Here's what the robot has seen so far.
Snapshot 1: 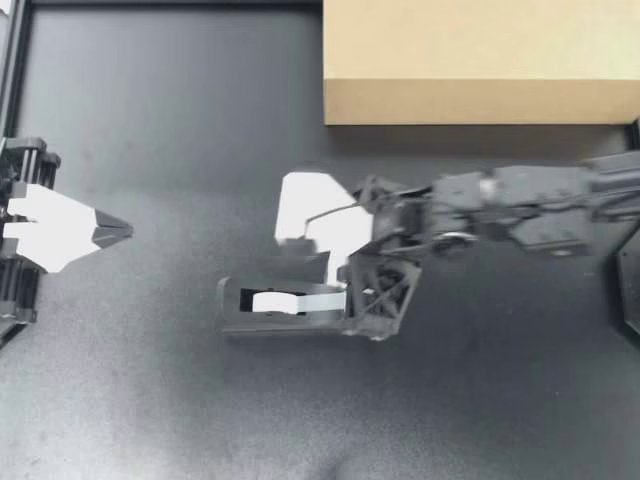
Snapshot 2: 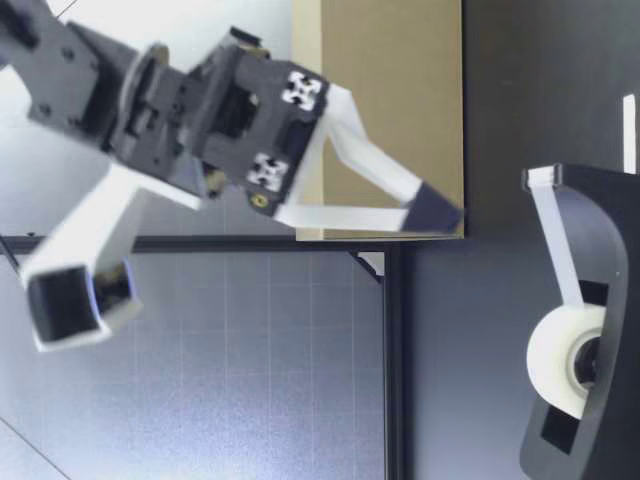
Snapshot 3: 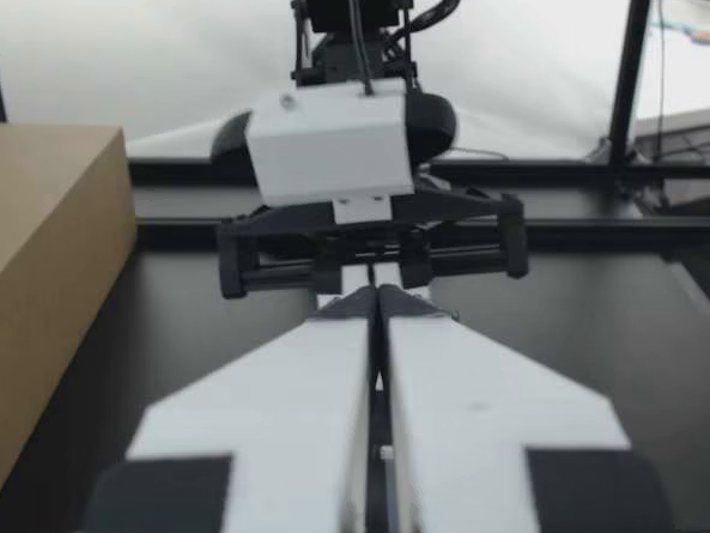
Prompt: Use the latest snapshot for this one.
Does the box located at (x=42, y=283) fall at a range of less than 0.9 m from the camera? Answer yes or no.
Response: yes

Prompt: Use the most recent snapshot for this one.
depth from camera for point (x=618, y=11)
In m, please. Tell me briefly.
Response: The distance between the lens and point (x=618, y=11) is 0.881 m.

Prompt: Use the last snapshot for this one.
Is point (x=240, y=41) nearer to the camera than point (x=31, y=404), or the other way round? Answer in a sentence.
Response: Between point (x=31, y=404) and point (x=240, y=41), the one more in the foreground is point (x=31, y=404).

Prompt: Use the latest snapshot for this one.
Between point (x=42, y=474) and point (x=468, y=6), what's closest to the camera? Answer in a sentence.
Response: When point (x=42, y=474) and point (x=468, y=6) are compared by distance to the camera, the closer is point (x=42, y=474).

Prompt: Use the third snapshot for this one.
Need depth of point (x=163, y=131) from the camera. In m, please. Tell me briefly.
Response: Along the camera's viewing axis, point (x=163, y=131) is 1.000 m out.

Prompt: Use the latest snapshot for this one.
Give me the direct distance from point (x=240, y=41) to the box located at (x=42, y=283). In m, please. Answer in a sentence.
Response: A string stretched from point (x=240, y=41) to the box located at (x=42, y=283) would measure 0.533 m.

